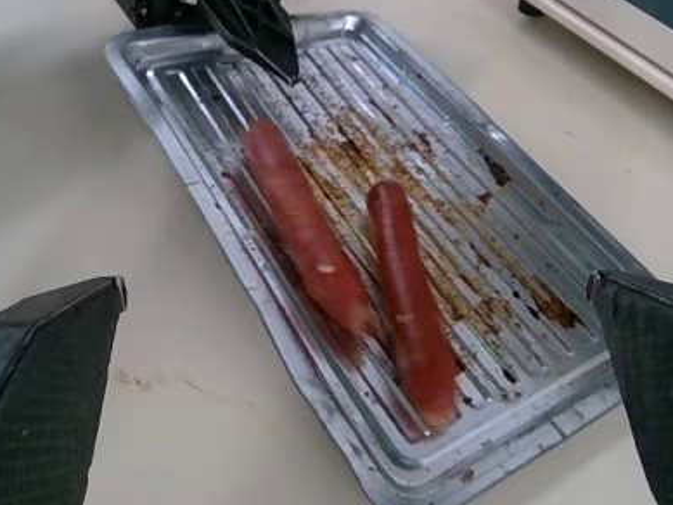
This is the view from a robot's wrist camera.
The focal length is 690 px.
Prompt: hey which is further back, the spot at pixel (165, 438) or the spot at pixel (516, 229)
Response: the spot at pixel (516, 229)

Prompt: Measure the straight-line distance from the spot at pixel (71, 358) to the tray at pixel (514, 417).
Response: around 17.3 cm

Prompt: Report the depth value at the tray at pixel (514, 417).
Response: around 22.3 cm

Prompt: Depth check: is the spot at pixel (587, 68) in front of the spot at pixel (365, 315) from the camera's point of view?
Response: no

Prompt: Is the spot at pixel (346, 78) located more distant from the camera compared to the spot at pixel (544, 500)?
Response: yes

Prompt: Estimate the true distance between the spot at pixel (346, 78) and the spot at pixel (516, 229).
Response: around 12.3 cm

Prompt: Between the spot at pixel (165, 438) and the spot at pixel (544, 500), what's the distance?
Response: around 11.8 cm

